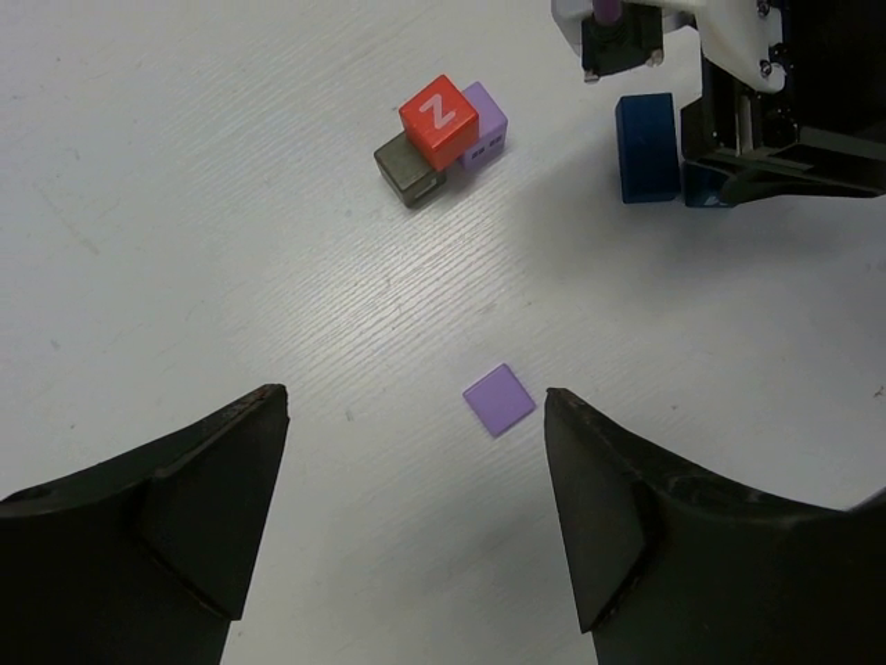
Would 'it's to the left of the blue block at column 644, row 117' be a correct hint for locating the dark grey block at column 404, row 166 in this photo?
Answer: yes
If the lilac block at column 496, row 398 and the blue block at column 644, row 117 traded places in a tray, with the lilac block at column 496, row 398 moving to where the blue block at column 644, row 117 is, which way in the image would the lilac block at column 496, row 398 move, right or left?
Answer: right
